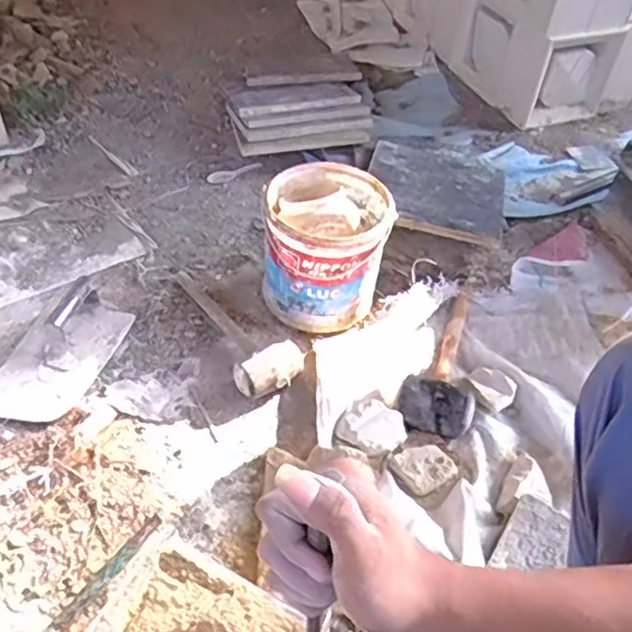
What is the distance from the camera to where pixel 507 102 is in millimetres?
1406

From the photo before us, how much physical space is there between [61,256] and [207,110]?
0.51 m

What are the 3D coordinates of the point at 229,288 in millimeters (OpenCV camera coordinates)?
(-140, -45, 1056)

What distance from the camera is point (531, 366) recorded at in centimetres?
96.9

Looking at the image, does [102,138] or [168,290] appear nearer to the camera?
[168,290]

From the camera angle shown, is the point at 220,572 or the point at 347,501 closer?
the point at 347,501

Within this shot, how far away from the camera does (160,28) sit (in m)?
1.69

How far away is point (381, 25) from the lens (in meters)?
1.68

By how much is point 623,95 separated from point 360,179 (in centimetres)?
81.7

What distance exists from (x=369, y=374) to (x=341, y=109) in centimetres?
58.9

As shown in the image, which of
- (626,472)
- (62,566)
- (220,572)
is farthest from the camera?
(62,566)

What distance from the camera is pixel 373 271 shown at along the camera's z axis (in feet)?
3.22

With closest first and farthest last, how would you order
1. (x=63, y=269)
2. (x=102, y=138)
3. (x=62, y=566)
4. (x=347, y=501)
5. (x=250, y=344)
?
(x=347, y=501) → (x=62, y=566) → (x=250, y=344) → (x=63, y=269) → (x=102, y=138)

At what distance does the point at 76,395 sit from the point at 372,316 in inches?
17.31

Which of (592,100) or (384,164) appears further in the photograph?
(592,100)

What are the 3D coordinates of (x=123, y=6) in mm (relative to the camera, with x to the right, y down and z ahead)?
(-521, -840, 1757)

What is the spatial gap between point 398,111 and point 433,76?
129 millimetres

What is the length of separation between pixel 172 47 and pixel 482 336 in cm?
111.9

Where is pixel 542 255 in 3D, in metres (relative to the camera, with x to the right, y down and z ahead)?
(0.395, -0.106, 1.133)

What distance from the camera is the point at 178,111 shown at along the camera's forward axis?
1407 millimetres

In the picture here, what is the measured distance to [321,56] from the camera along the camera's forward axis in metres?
1.56

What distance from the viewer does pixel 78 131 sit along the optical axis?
1340mm

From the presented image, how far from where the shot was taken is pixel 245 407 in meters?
0.90
